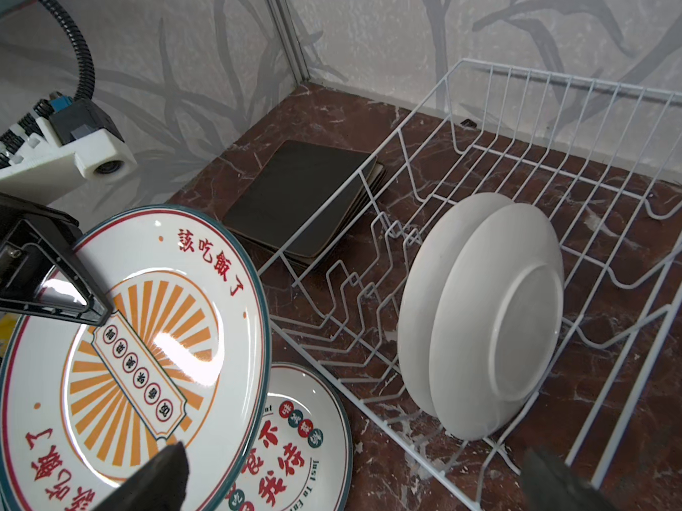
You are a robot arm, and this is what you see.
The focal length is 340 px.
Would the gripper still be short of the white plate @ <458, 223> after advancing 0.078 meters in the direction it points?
Yes
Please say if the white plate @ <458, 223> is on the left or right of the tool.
Right
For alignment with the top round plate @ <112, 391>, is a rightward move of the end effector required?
No
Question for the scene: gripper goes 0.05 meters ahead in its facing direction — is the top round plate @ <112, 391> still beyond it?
Yes
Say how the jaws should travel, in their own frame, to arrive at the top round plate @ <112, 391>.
Left by 0.155 meters, then down by 0.083 meters, then forward by 0.107 meters
